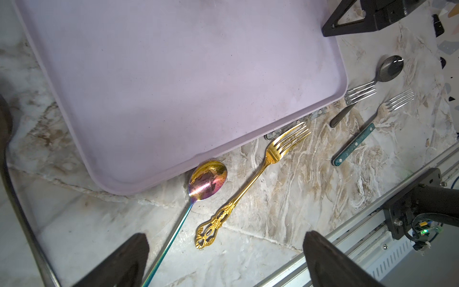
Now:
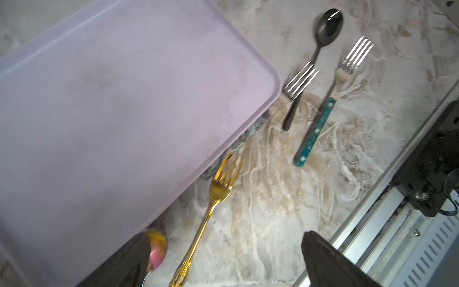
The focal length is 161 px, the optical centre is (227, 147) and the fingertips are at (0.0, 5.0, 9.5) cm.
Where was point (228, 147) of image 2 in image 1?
[293, 121]
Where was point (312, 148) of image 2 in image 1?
[348, 155]
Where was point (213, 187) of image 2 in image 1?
[269, 151]
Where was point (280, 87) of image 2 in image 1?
[346, 90]
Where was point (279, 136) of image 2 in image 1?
[328, 135]
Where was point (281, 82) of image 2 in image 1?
[347, 86]
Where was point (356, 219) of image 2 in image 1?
[352, 224]
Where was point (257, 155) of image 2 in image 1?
[309, 142]
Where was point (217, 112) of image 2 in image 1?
[292, 85]
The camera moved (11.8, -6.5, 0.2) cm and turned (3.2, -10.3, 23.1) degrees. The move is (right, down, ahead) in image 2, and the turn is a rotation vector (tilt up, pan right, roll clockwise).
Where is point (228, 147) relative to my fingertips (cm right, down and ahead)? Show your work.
Same point in image 1: (293, 121)
Lens distortion: small
Corrected for the turn = (293, 121) rotated by (-3.2, 10.3, -23.1) degrees = (312, 96)
Shift in x = 312 - 228 = 84 px
Pixels from centre = 312 - 227 = 85 px
Depth = (focal length * move right - pixels from centre * move ahead) / shift = (161 * 11.8 - 85 * 0.2) / 84 = (1899.8 - 17) / 84 = 1882.8 / 84 = 22.4 cm
Right of the camera = (x - centre x) * depth / focal length = (228 - 227) * 22.4 / 161 = 0.1 cm
Down from the camera = (y - centre y) * depth / focal length = (147 - 147) * 22.4 / 161 = 0.0 cm
Offset = (right, down, depth) - fingertips = (0.1, 0.0, 22.4) - (0.0, 5.0, 9.5) = (0.1, -5.0, 12.9) cm
Would closing now pinch that exact spot? no
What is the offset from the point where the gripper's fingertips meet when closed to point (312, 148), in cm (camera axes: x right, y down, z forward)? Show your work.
Same point in image 1: (348, 155)
Lens distortion: small
Corrected for the turn = (348, 155) rotated by (-3.2, 10.3, -23.1) degrees = (393, 103)
Shift in x = 393 - 312 = 81 px
Pixels from centre = 393 - 227 = 166 px
Depth = (focal length * move right - pixels from centre * move ahead) / shift = (161 * 11.8 - 166 * 0.2) / 81 = (1899.8 - 33.2) / 81 = 1866.6 / 81 = 23.0 cm
Right of the camera ~ 12.2 cm
Down from the camera ~ 0.0 cm
Offset = (right, down, depth) - fingertips = (12.2, 0.0, 23.0) - (0.0, 5.0, 9.5) = (12.2, -5.0, 13.5) cm
Would closing now pinch that exact spot? no
